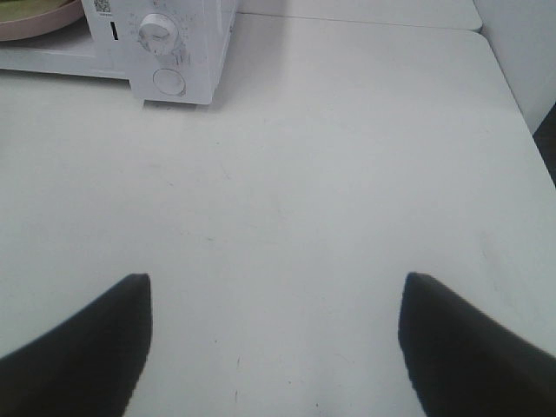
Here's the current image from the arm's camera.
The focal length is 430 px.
- Forward gap along the approach axis between gripper tips and the round button near 168,82?
A. 34.1 inches
B. 49.7 inches
C. 16.0 inches
D. 23.4 inches
- C. 16.0 inches
- Move the end effector until it points at the round button near 168,82 — how far in each direction, sideways and vertical?
A. left 4.5 inches / up 0.5 inches
B. right 4.5 inches / up 0.5 inches
- A. left 4.5 inches / up 0.5 inches
